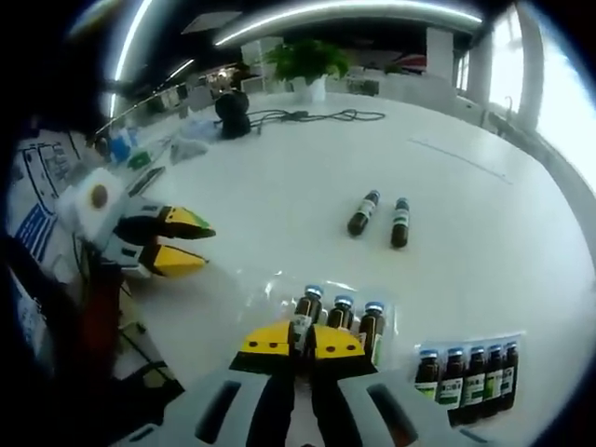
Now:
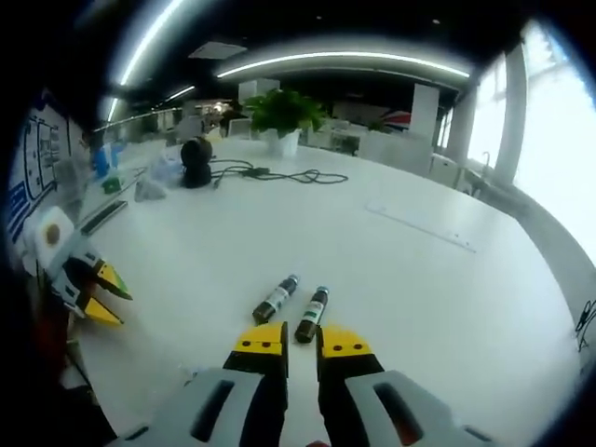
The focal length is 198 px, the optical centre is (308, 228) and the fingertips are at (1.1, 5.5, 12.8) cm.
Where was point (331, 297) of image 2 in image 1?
[409, 208]
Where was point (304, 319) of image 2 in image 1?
[397, 224]
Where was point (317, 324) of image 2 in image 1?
[408, 227]
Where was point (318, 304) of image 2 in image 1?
[404, 210]
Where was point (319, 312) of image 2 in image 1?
[407, 217]
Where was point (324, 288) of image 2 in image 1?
[404, 199]
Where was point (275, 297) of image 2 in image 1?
[365, 208]
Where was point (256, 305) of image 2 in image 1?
[349, 217]
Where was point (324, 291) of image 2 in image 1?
[404, 201]
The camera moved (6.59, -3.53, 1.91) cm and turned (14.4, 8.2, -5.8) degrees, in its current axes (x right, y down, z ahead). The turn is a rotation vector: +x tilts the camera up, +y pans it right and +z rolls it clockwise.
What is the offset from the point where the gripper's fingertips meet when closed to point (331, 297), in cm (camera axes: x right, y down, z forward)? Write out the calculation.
In image 1: (409, 208)
Lens distortion: too large to triangulate
Depth ≈ 22.0 cm
Right of the camera ≈ 2.7 cm
Down from the camera ≈ 8.1 cm
From the fingertips = (right, down, depth) − fingertips = (2.7, 8.1, 22.0) − (1.1, 5.5, 12.8) = (1.6, 2.6, 9.2) cm
Is that point where the fingertips would close? no
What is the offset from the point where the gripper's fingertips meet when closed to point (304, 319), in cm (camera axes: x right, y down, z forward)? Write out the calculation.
In image 1: (397, 224)
Lens distortion: too large to triangulate
Depth ≈ 17.5 cm
Right of the camera ≈ -0.4 cm
Down from the camera ≈ 8.8 cm
From the fingertips = (right, down, depth) − fingertips = (-0.4, 8.8, 17.5) − (1.1, 5.5, 12.8) = (-1.5, 3.3, 4.7) cm
Is that point where the fingertips would close? no
